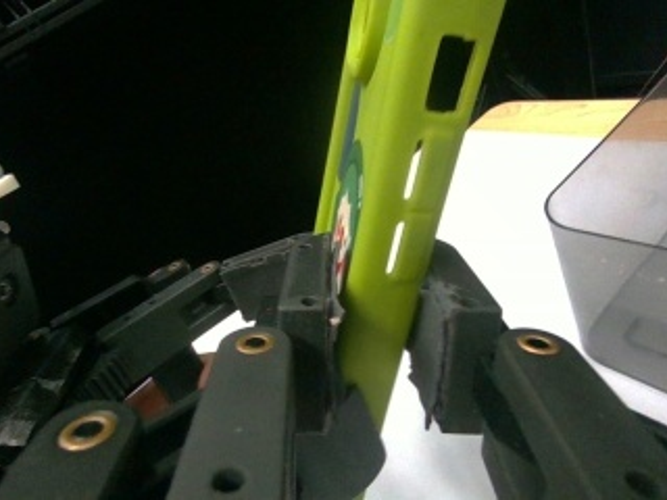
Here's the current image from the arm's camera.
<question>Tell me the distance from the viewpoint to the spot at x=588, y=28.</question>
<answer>1227 millimetres</answer>
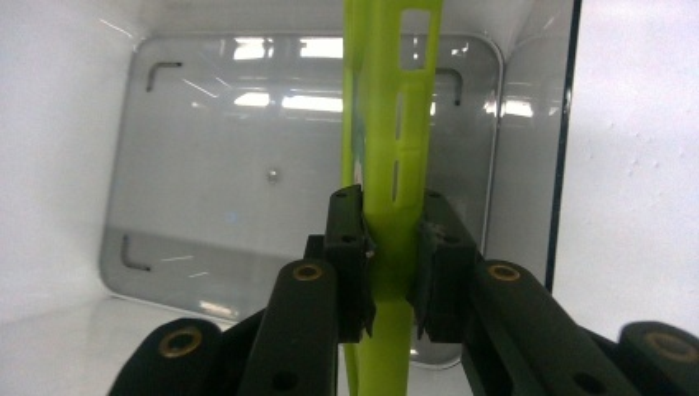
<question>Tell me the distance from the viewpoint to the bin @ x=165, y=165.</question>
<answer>217 millimetres</answer>
